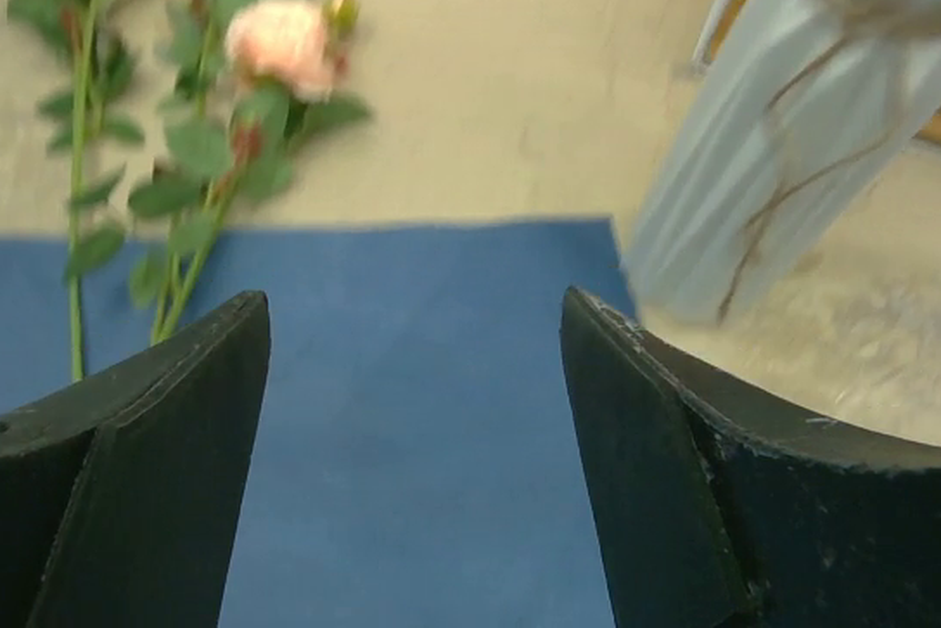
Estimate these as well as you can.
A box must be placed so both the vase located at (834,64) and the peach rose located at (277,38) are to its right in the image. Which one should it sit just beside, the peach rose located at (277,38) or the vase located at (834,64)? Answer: the peach rose
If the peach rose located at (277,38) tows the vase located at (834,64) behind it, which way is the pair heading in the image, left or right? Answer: left
